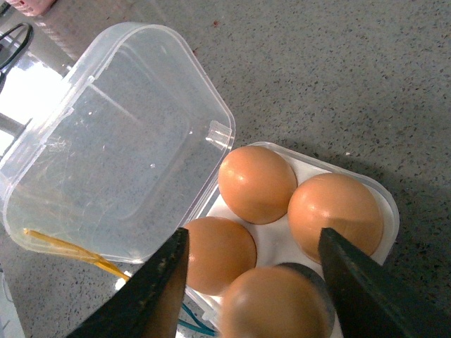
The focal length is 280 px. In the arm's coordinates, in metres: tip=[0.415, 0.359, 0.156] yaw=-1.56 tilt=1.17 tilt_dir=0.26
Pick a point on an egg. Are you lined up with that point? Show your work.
Egg: pixel (274, 303)
Where the gripper would land if lowered straight down: (292, 267)
Gap right in the image ≈ 0.009 m (measured parallel to the ground, though from here the point appears left of the landing spot)
Gap up in the image ≈ -0.023 m
Image right, in the arm's axes = (cos(yaw), sin(yaw)) = (cos(-1.56), sin(-1.56)) = (0.011, -1.000)
Image up, in the arm's axes = (-sin(yaw), cos(yaw)) = (1.000, 0.011)
Move = gap right × image right + gap up × image up = 0.009 × (0.011, -1.000) + (-0.023) × (1.000, 0.011) = (-0.023, -0.009) m
New position = tip + move = (0.415, 0.359) + (-0.023, -0.009) = (0.392, 0.350) m
Length of the move = √((-0.023)² + (-0.009)²) = 0.025 m
Lined up (within 0.02 m)? 0.025 ≥ 0.02, so no
